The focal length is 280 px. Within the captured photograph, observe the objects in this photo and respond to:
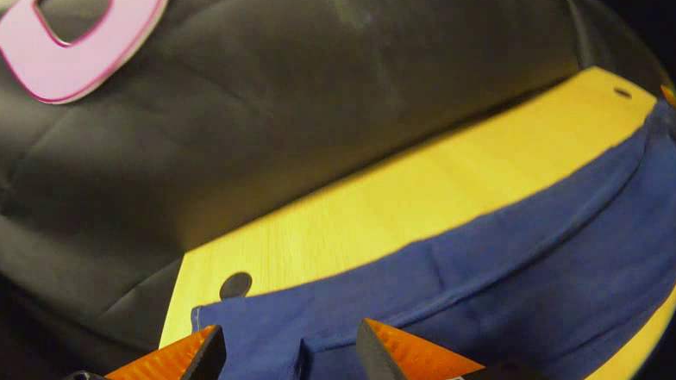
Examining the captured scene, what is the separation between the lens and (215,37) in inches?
10.13

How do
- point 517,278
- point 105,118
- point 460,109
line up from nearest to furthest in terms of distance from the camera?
point 517,278, point 105,118, point 460,109

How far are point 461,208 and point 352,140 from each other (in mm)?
175

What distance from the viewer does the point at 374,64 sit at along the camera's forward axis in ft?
1.010

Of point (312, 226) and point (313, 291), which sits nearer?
point (313, 291)

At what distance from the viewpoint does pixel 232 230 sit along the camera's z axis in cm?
45.8

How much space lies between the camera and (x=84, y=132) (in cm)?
26.7

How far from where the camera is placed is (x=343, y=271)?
280mm

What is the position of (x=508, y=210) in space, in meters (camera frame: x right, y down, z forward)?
(0.185, 0.020, 0.256)

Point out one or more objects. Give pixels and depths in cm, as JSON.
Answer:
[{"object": "jeans", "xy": [477, 277], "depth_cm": 21.5}, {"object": "wooden table", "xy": [391, 200], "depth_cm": 35.9}]

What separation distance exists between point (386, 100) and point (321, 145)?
112 millimetres

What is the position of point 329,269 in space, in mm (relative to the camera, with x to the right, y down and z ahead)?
(-7, 102, 302)

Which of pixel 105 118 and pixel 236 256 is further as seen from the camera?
pixel 236 256

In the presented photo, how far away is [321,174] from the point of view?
41.1 cm

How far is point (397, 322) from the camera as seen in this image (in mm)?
206

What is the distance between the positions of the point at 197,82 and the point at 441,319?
15.36 inches

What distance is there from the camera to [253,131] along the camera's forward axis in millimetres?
339

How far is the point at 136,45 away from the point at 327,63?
0.238 meters
